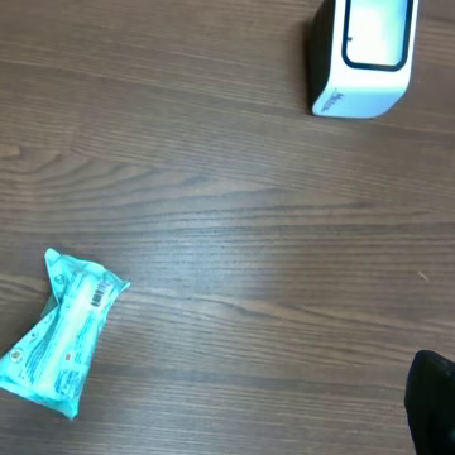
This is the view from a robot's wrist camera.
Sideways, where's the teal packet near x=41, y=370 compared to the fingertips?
4.6 inches to the left
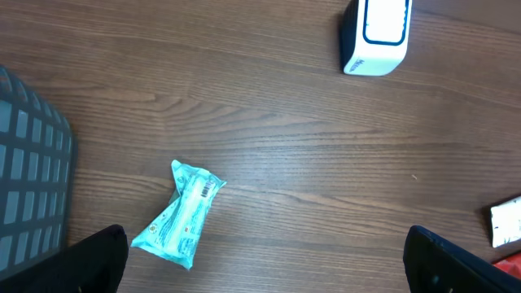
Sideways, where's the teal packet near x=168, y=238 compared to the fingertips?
4.6 inches to the left
